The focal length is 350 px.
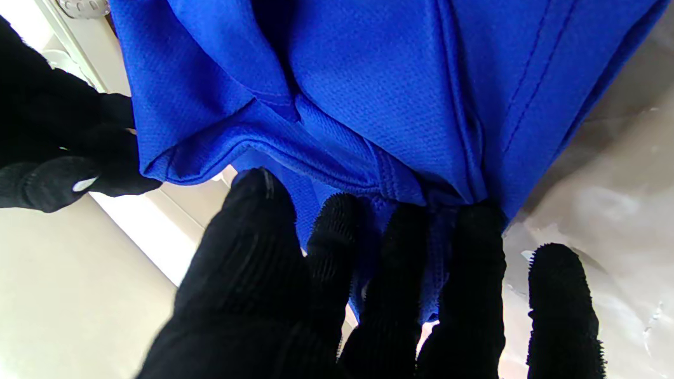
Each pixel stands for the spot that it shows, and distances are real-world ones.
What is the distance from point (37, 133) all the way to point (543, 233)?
0.237m

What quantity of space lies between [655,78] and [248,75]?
112mm

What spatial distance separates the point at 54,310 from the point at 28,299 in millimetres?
38

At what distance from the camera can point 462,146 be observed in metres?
0.103

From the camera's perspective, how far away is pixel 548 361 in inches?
3.79

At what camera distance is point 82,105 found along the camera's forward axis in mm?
186

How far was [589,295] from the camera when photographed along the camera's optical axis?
0.107 metres

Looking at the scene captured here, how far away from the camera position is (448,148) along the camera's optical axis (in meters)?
0.102

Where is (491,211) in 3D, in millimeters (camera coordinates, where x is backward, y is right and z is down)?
(-117, 53, 8)

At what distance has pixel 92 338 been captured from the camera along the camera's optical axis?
446mm

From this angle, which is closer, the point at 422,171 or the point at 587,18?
the point at 587,18

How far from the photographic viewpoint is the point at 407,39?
93 mm

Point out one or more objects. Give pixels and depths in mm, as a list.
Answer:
- shirt [382,58]: 98 mm

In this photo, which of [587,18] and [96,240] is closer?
[587,18]

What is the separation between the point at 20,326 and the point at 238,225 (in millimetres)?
552

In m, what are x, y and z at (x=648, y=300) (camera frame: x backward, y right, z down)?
(-0.110, 0.104, 0.037)

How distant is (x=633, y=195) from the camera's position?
97 mm

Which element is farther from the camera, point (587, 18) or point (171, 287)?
point (171, 287)
